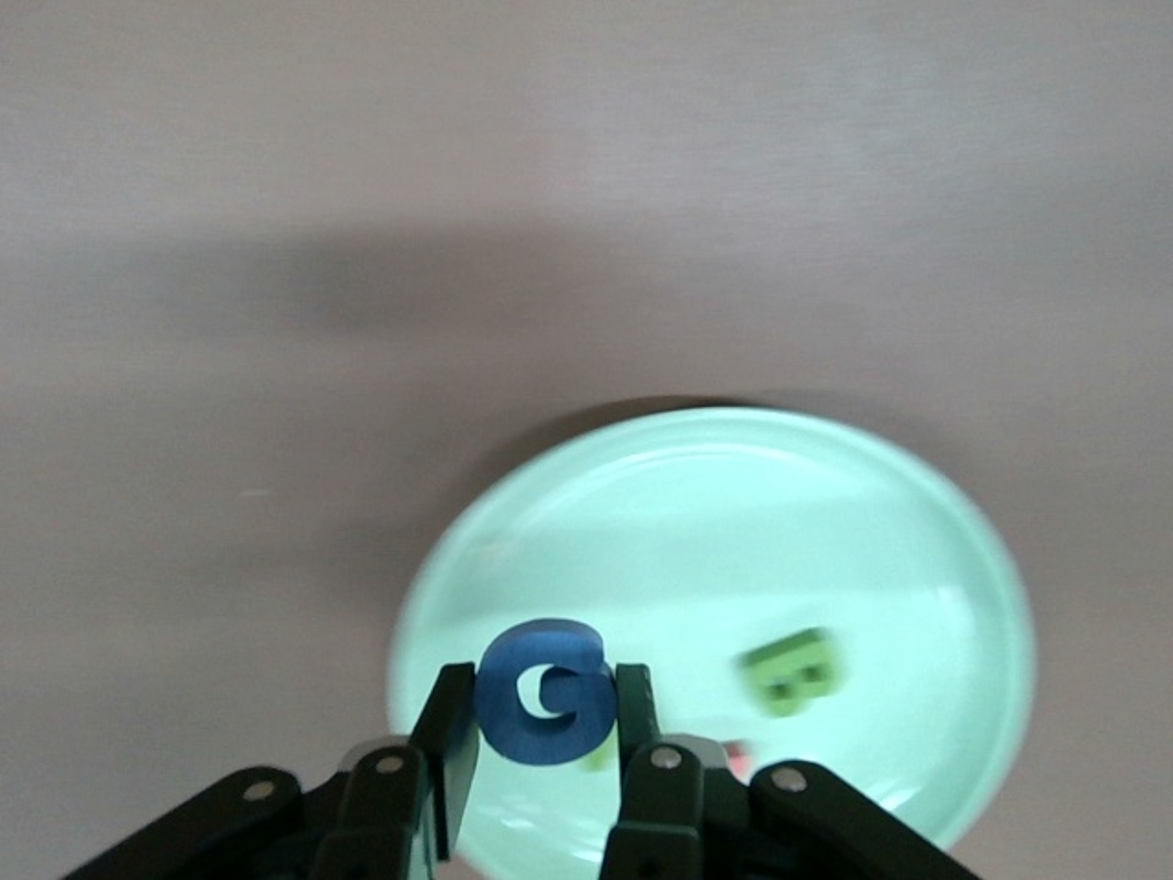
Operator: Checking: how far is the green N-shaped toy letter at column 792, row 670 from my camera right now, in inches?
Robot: 9.4 inches
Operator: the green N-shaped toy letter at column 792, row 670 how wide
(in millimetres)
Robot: 30 millimetres
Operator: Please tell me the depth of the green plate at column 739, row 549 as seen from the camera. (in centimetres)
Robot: 23.2 centimetres
